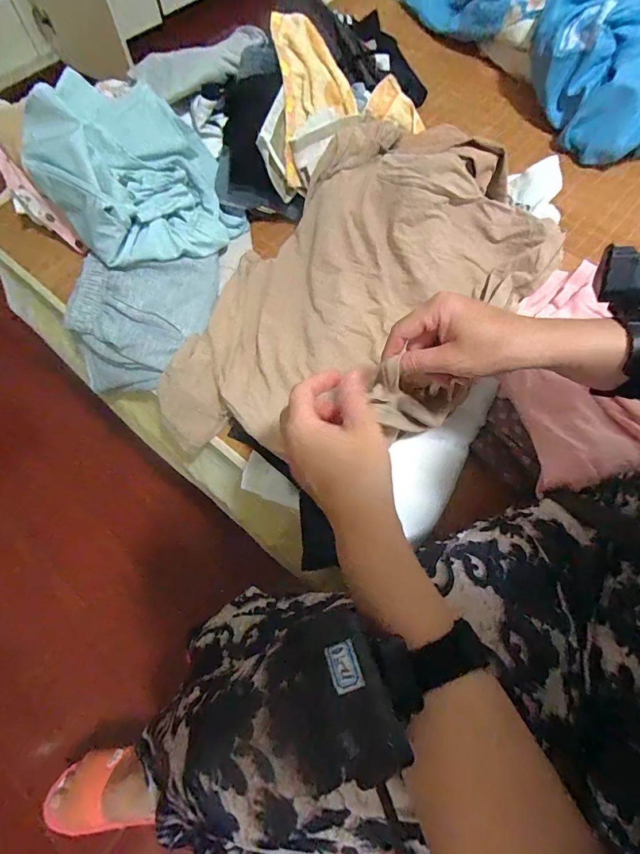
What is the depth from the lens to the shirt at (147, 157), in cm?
60.1
